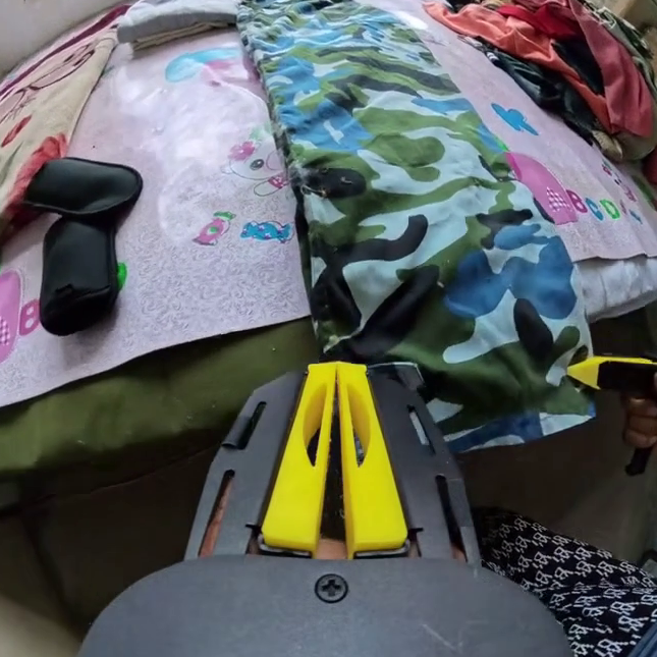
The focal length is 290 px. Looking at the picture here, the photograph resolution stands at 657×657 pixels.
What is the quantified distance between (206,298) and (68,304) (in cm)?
12.9

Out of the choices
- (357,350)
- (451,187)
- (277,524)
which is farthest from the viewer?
(451,187)

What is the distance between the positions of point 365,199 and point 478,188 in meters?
0.14

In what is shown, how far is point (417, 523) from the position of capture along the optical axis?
0.06m

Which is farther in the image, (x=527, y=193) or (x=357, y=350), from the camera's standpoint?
(x=527, y=193)

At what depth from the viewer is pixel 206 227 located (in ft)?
0.86

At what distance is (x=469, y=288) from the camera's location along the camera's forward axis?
23.3 centimetres

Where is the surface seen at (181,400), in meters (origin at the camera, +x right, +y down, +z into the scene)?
(-0.125, 0.058, 0.218)

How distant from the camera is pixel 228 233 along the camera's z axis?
0.860 feet

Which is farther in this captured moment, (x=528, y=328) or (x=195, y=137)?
(x=195, y=137)

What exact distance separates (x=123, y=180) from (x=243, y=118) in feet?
0.54

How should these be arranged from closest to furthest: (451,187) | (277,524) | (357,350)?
(277,524), (357,350), (451,187)

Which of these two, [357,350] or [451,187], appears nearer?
[357,350]

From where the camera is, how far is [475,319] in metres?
0.22

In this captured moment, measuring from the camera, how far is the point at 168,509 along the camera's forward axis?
0.81 meters

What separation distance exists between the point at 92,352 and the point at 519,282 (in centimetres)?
40.6

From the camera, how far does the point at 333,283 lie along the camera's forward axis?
8.42 inches

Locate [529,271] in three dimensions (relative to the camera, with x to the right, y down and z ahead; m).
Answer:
(0.195, -0.062, 0.240)

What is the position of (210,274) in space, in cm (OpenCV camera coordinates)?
(-10.6, -5.1, 24.6)

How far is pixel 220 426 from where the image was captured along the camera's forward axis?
0.22 meters

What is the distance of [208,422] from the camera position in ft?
0.72

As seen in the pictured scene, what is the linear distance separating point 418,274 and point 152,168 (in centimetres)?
32.6

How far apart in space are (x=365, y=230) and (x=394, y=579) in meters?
0.24
